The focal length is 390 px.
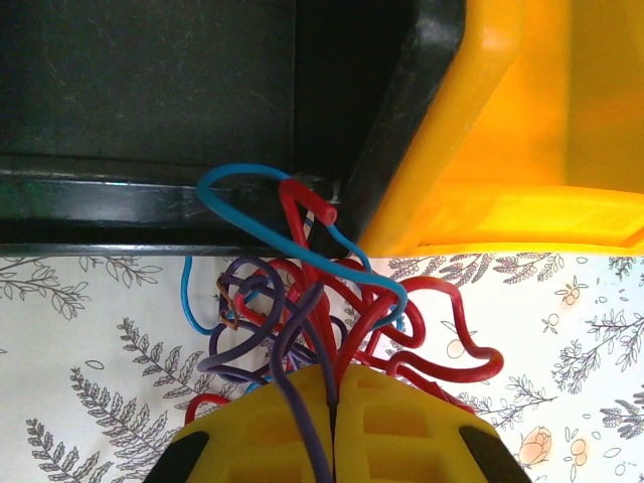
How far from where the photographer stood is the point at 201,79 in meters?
0.122

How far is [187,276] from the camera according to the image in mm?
125

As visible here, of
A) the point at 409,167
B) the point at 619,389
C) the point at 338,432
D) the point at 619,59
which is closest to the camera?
the point at 338,432

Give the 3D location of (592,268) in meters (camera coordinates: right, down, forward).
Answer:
(0.124, 0.012, 0.180)

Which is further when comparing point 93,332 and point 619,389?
point 619,389

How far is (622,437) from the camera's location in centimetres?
19.1

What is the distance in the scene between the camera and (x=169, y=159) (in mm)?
120

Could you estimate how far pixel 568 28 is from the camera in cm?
16.5

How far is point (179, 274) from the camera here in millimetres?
125

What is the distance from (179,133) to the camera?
0.396 feet

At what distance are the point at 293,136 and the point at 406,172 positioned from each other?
55 mm

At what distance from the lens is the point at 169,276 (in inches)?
4.88

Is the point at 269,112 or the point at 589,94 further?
the point at 589,94

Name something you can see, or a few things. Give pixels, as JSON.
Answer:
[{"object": "cables", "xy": [322, 302]}]

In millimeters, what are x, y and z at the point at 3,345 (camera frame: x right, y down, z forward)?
(-92, 30, 111)

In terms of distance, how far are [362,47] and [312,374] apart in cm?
7.3

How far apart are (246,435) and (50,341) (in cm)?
8.4
